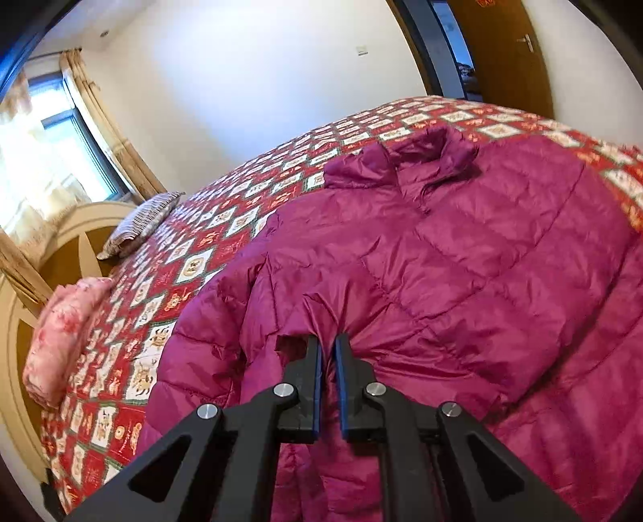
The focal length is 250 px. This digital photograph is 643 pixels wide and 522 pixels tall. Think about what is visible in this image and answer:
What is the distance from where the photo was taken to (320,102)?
5.571 ft

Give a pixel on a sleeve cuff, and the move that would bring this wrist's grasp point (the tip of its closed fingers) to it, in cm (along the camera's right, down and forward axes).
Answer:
(291, 345), offset (-1.9, 0.7, 1.4)

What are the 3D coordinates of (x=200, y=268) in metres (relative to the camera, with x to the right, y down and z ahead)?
(-0.233, -0.015, 0.425)

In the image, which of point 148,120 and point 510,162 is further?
point 148,120

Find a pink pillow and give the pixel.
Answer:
[64,329]

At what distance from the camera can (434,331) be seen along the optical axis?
0.125m

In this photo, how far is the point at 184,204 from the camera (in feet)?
3.954

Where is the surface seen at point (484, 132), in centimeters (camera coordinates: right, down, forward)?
(32.6, -29.3, 36.2)

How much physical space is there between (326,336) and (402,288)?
0.059 m

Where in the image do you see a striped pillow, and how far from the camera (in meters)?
(141,225), 1.031 meters

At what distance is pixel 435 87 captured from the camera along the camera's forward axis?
265.7 centimetres

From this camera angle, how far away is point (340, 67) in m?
1.503

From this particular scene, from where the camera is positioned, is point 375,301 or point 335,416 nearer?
point 335,416

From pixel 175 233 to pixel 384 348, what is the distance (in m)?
0.841

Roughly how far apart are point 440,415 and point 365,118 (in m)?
1.077

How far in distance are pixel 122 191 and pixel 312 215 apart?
1.954m

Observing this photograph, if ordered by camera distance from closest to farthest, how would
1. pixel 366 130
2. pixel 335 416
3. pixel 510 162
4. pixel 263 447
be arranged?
pixel 263 447 → pixel 335 416 → pixel 510 162 → pixel 366 130

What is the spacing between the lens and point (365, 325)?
0.467 ft

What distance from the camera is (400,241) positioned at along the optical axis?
0.198 meters

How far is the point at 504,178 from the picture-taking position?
0.591 feet
